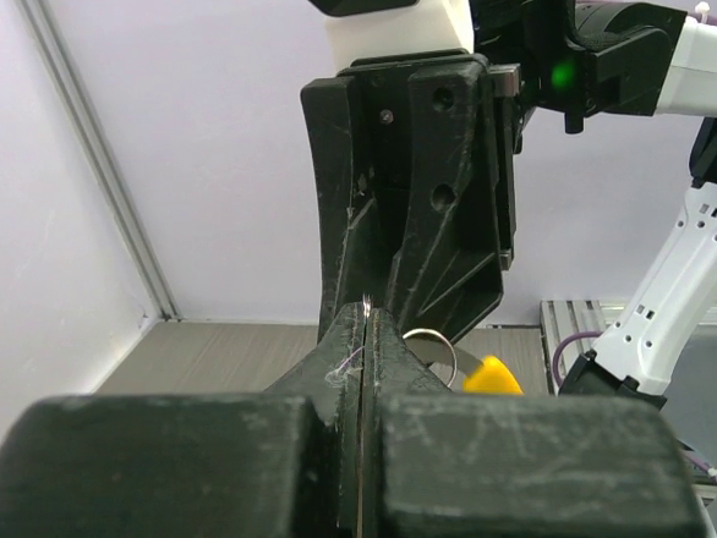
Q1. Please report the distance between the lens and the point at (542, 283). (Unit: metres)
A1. It's about 0.772 m away.

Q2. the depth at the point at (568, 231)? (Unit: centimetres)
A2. 71.6 cm from the camera.

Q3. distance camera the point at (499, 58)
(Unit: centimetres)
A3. It's 23.9 cm away.

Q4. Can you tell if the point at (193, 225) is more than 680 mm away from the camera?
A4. Yep.

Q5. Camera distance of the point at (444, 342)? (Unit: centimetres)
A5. 18.5 cm or so.

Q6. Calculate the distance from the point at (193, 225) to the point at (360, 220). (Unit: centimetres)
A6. They're about 74.1 cm apart.

